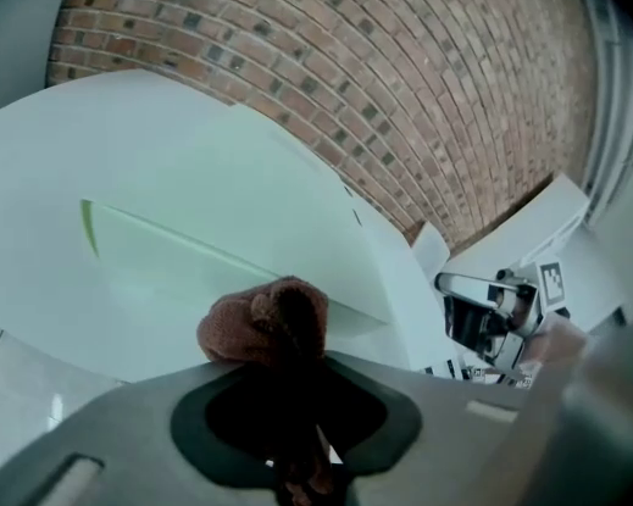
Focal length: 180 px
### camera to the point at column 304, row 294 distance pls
3.3 inches

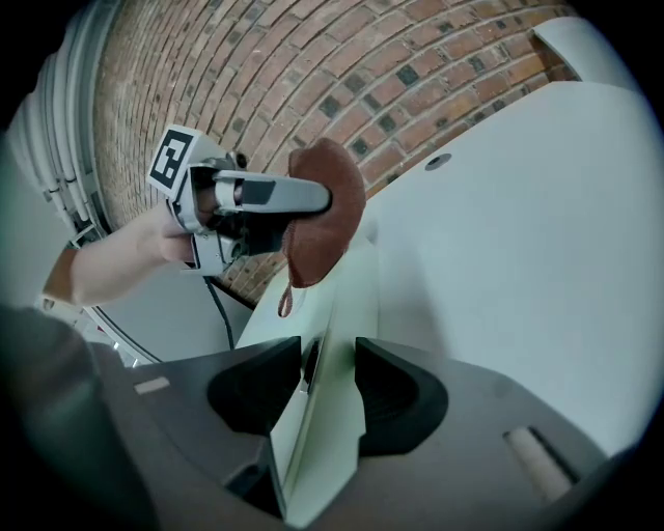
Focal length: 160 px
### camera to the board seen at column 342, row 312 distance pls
4.6 inches

